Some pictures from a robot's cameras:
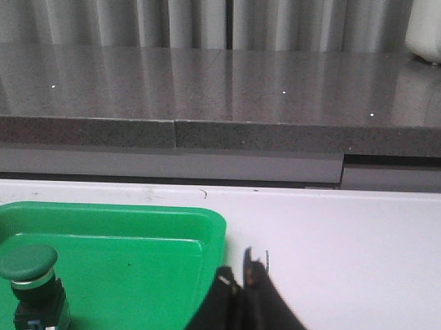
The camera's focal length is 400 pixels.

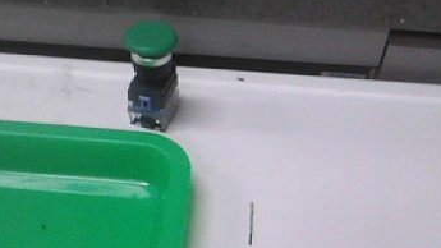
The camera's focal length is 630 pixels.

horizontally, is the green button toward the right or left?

left

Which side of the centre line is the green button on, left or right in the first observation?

left

